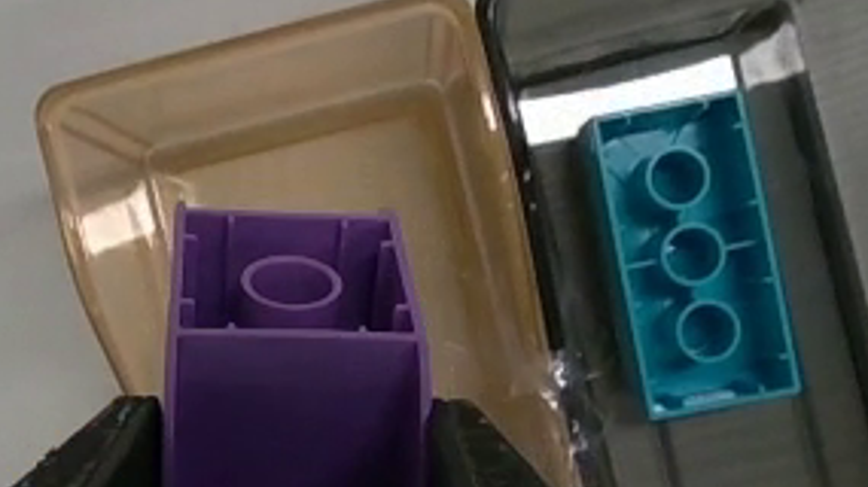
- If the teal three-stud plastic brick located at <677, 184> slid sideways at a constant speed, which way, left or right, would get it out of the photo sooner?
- Right
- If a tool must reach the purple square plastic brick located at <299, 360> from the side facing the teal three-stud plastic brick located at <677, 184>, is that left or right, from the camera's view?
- Right
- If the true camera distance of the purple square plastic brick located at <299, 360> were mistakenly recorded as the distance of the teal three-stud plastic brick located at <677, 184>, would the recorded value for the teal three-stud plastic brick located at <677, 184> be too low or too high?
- Too low
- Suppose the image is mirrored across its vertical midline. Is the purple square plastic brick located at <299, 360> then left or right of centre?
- Right
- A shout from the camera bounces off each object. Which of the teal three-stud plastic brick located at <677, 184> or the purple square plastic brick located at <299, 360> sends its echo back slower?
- The teal three-stud plastic brick
